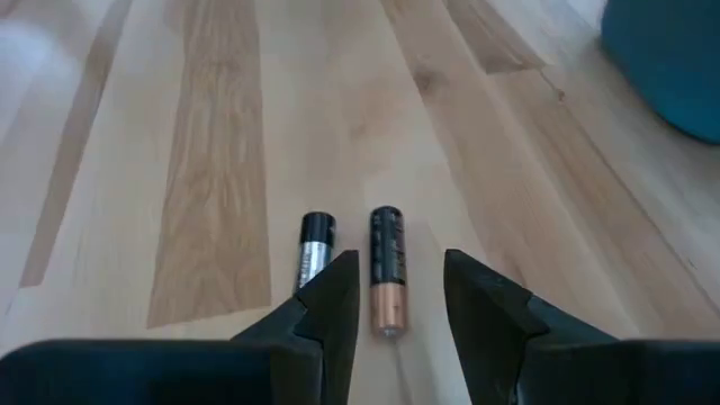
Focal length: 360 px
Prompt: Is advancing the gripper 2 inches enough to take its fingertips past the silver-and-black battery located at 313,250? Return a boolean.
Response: True

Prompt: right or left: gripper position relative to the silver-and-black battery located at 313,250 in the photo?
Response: Right.

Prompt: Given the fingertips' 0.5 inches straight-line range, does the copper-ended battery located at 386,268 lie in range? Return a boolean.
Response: False

